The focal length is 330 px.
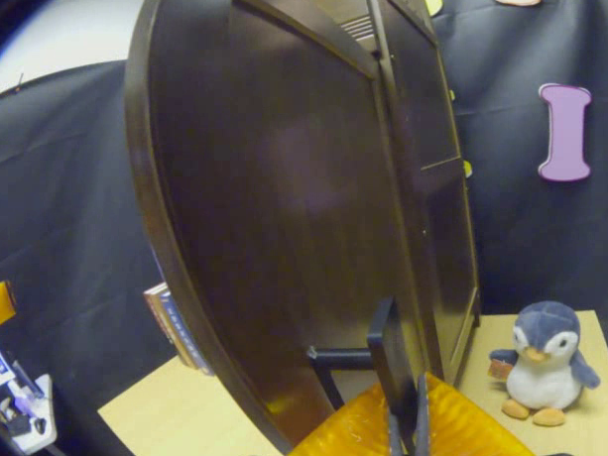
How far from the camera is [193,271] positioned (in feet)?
0.333

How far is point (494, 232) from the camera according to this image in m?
0.749

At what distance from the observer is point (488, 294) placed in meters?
0.797

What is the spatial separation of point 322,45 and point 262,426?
0.243 meters

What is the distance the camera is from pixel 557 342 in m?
0.286

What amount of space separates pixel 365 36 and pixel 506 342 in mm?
691

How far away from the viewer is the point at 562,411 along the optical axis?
11.52 inches

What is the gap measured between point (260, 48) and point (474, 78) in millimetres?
788

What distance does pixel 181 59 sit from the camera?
0.321 ft

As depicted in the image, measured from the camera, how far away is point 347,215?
8.06 inches

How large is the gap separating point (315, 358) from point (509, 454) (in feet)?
0.332

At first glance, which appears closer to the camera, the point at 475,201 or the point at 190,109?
the point at 190,109

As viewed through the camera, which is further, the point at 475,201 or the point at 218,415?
the point at 475,201

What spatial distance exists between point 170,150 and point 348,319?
14.6cm

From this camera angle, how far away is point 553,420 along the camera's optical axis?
27.8 cm

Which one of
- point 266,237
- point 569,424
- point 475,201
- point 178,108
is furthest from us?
point 475,201

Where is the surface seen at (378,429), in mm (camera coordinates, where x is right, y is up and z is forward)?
(20, -78, 86)

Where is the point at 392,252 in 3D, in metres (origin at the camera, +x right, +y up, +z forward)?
(0.080, -0.025, 0.280)

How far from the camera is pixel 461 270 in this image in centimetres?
49.7

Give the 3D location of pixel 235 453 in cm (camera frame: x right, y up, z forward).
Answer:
(-17.5, -45.6, 44.7)

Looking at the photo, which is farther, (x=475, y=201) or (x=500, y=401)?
(x=475, y=201)

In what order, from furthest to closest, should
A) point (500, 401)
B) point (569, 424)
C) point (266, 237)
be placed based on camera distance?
point (500, 401) → point (569, 424) → point (266, 237)

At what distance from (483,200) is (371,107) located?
0.634 meters
